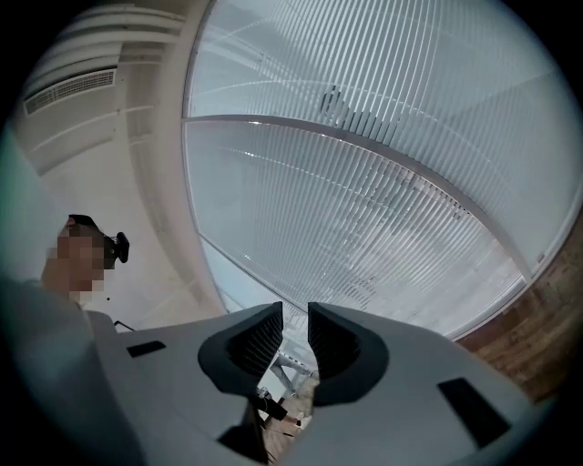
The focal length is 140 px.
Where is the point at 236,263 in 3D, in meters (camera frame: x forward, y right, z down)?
(1.177, -0.507, 0.280)

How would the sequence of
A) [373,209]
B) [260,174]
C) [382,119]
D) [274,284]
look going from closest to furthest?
1. [382,119]
2. [373,209]
3. [260,174]
4. [274,284]

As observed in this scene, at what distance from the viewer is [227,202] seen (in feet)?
2.685

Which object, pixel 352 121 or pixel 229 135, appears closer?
pixel 352 121

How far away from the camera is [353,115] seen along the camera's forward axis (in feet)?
1.043

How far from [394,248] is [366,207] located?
196 millimetres

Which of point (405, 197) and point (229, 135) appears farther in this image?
point (229, 135)

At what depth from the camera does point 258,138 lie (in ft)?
1.665

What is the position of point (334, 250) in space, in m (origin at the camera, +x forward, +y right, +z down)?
(0.588, 0.186, 0.080)

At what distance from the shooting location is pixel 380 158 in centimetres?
34.5

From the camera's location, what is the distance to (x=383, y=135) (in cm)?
30.8

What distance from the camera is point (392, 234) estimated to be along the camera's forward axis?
428 millimetres

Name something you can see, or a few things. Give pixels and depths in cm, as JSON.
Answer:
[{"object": "blinds", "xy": [365, 210], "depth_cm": 44.3}]

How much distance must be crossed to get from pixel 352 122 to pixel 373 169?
161 millimetres

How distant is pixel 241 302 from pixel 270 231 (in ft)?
5.034

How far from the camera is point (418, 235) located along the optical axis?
37.6 cm

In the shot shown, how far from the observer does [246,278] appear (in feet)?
4.035

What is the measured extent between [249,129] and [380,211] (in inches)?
24.52
